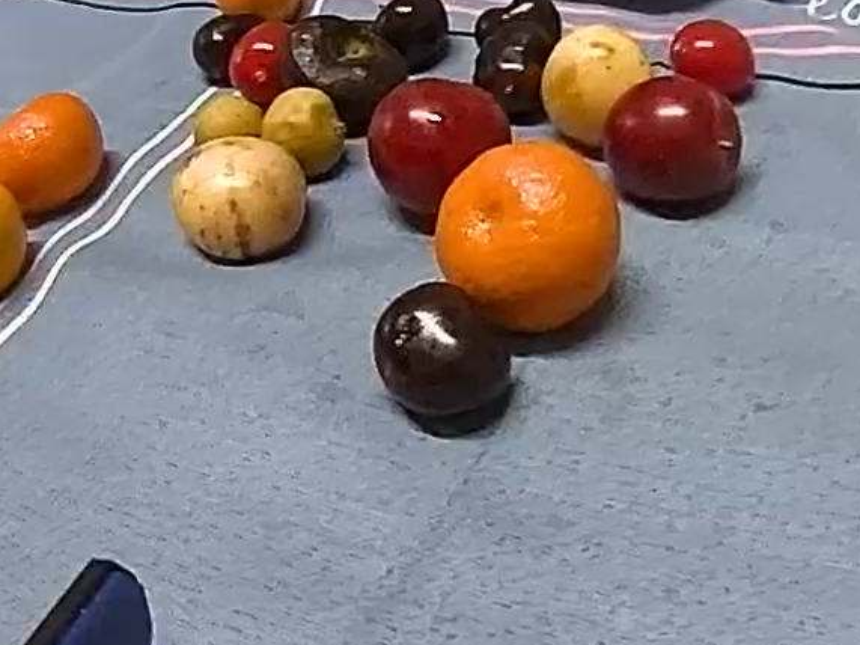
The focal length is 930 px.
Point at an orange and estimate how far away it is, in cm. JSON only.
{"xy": [532, 219], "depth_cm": 21.0}
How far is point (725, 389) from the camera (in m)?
0.21
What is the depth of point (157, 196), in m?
0.29
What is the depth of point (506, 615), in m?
0.17
